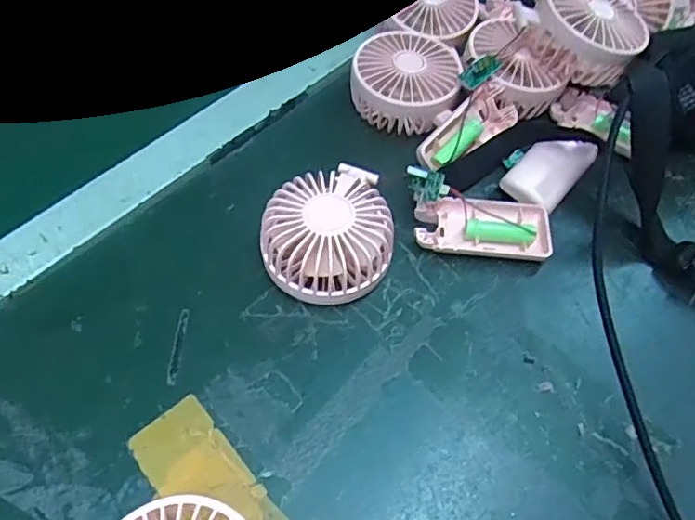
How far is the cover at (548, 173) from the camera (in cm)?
43.8
